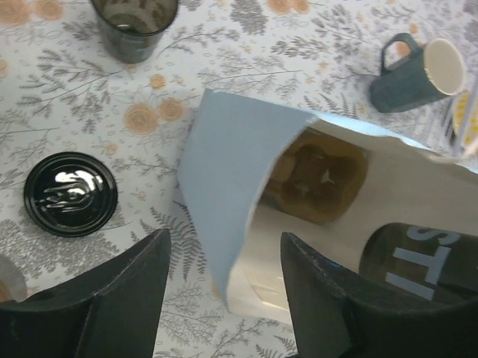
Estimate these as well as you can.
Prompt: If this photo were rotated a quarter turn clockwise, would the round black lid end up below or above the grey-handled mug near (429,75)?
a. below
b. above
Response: b

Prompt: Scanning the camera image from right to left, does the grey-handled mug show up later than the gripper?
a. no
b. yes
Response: a

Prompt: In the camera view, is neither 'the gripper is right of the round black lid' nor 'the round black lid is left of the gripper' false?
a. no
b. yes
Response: b

